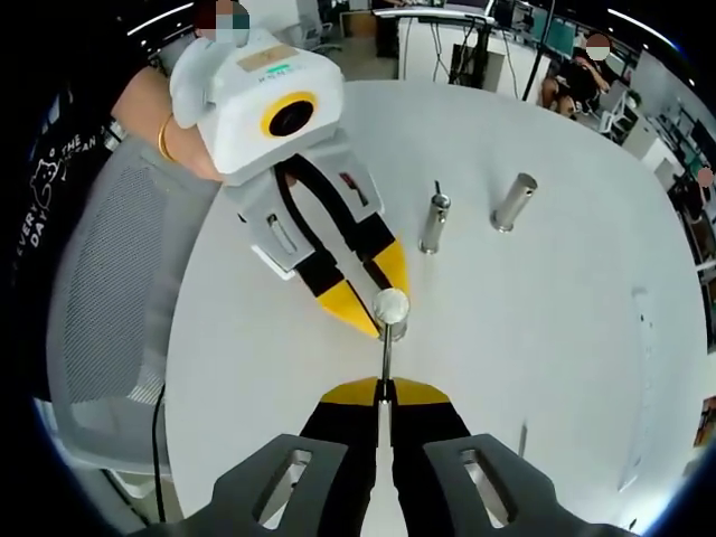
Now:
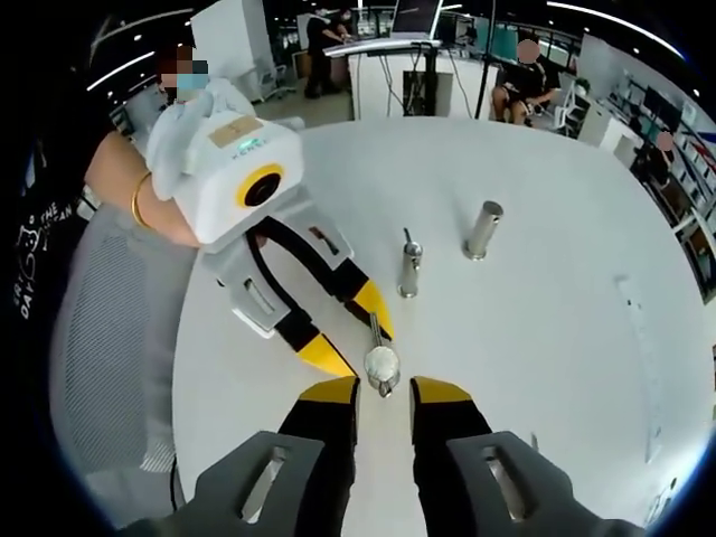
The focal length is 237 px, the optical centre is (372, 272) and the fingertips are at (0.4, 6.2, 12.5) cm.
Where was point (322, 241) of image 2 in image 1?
[354, 191]
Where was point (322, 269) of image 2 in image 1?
[346, 219]
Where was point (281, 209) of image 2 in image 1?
[312, 148]
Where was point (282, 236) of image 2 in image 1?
[311, 179]
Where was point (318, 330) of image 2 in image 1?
[342, 275]
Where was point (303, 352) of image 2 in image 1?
[323, 298]
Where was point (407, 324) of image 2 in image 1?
[424, 281]
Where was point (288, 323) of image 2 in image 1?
[310, 265]
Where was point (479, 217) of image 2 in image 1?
[511, 188]
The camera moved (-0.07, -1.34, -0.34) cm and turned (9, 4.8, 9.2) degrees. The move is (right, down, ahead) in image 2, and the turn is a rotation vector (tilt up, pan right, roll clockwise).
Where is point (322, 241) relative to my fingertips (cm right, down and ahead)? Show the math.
In image 1: (354, 191)
Lens distortion: too large to triangulate
Depth ≈ 15.8 cm
Right of the camera = (x - centre x) * depth / focal length = (322 - 372) * 15.8 / 237 = -3.3 cm
Down from the camera = (y - centre y) * depth / focal length = (241 - 272) * 15.8 / 237 = -2.1 cm
Offset = (right, down, depth) - fingertips = (-3.3, -2.1, 15.8) - (0.4, 6.2, 12.5) = (-3.7, -8.3, 3.3) cm
Is that point where the fingertips would close? no
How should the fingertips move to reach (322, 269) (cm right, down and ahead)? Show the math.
In image 1: (346, 219)
Lens distortion: small
Without the rotation = (346, 219) rotated by (-9, -4.8, -9.2) degrees = (321, 263)
Shift in y = 263 - 269 = -6 px, too small to triangulate
Depth ≈ 15.7 cm
Right of the camera = (x - centre x) * depth / focal length = (322 - 372) * 15.7 / 237 = -3.3 cm
Down from the camera = (y - centre y) * depth / focal length = (269 - 272) * 15.7 / 237 = -0.2 cm
Offset = (right, down, depth) - fingertips = (-3.3, -0.2, 15.7) - (0.4, 6.2, 12.5) = (-3.7, -6.4, 3.2) cm
Is that point where the fingertips would close? no
